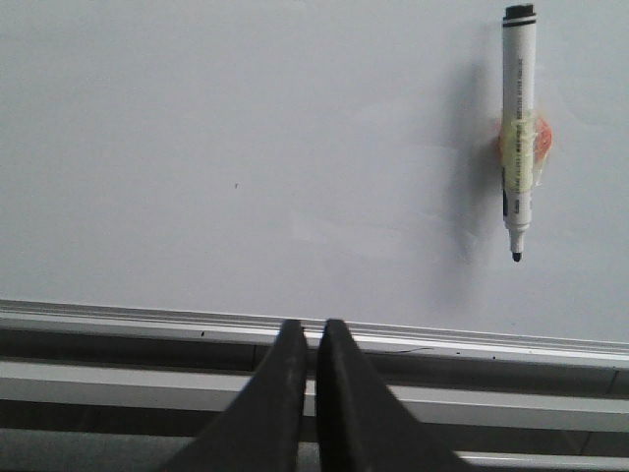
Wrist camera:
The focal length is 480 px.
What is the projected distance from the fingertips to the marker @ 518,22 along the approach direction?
14.8 centimeters
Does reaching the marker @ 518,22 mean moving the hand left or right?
right
